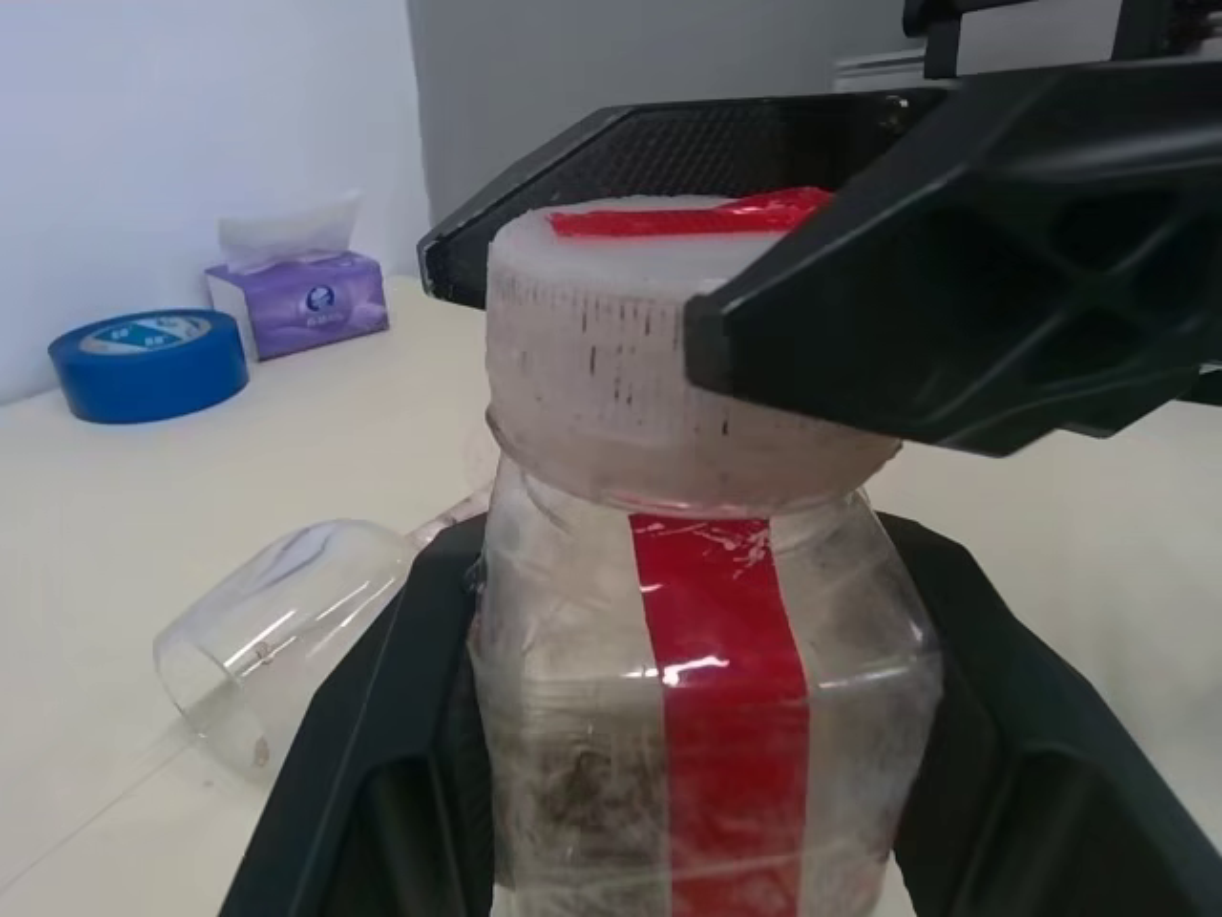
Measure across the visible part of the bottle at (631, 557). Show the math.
True size ~ 3.7 cm
Endpoints: (485, 557), (898, 557)
Size in pixels = 898 - 485 = 413 px
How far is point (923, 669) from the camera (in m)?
0.061
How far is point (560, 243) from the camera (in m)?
0.060
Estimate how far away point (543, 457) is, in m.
0.064
